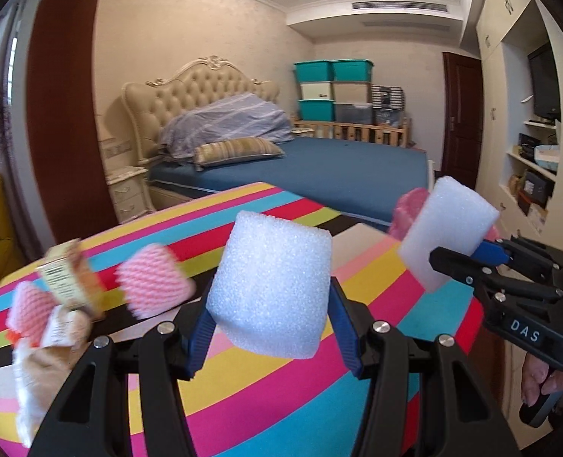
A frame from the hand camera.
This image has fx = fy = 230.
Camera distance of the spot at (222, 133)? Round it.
64 in.
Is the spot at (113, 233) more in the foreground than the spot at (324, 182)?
Yes.
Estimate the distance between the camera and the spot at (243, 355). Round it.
7 in.
